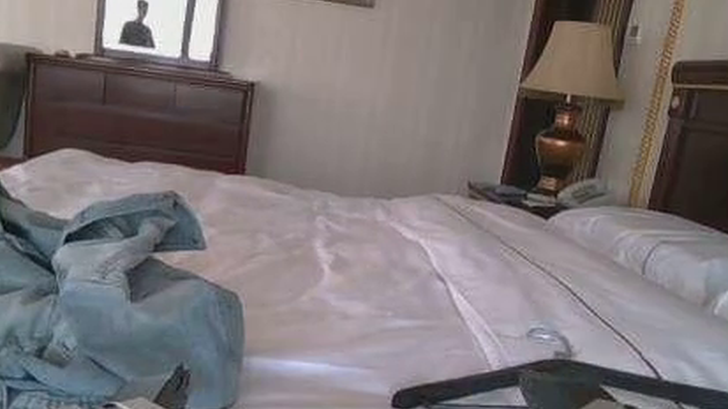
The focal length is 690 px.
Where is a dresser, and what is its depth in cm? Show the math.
Pixel: (113, 108)
Edges: (28, 103), (250, 122)
Apparent span = √((250 − 28)² + (122 − 103)²) = 223 px
Physical span ≈ 115.6 cm
Depth = focal length × physical span ÷ apparent span = 690 × 115.6 ÷ 223 = 357.7 cm
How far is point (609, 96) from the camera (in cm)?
281.1
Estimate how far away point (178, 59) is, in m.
4.071
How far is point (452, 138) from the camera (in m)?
4.351
